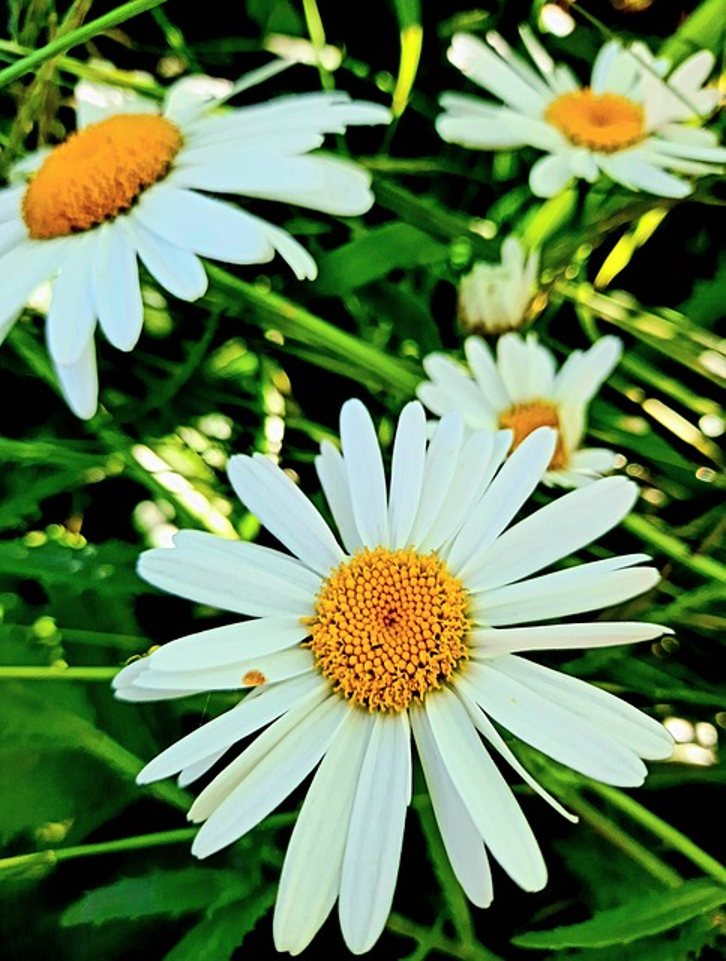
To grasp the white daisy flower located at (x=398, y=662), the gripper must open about 56mm.
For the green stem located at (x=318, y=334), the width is 3mm.
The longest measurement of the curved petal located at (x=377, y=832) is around 23mm.
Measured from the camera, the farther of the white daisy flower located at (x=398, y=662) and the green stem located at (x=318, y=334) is the green stem.
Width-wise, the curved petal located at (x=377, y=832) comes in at 5mm.
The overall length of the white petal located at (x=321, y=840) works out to 24mm.
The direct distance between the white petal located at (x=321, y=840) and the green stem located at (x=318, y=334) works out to 67mm.
